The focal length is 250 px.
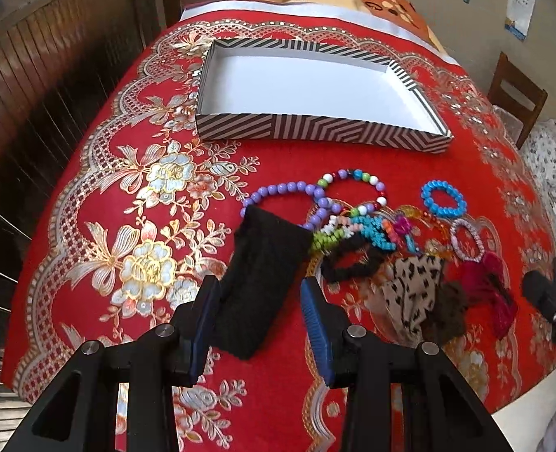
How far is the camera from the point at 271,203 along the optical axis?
230 mm

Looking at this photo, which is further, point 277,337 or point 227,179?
point 227,179

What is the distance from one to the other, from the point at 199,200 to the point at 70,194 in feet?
0.518

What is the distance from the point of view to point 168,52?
0.366m

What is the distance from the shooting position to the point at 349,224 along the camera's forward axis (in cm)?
22.0

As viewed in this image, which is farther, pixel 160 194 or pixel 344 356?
pixel 160 194

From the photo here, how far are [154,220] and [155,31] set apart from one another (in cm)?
74.2

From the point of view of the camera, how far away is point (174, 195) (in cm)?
22.5

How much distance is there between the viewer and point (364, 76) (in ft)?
1.217

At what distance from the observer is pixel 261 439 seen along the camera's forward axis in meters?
0.138

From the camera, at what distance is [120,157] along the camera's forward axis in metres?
0.240

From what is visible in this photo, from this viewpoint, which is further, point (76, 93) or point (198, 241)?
point (76, 93)

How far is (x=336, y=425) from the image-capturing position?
0.147m

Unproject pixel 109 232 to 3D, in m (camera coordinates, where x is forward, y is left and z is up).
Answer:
(0.200, 0.155, -0.007)

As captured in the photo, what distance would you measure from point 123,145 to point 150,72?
18.2cm

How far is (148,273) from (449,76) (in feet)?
2.344

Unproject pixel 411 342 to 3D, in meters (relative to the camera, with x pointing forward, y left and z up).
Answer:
(0.168, -0.108, -0.092)

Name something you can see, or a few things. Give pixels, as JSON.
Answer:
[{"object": "black knitted fabric band", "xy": [258, 280]}]
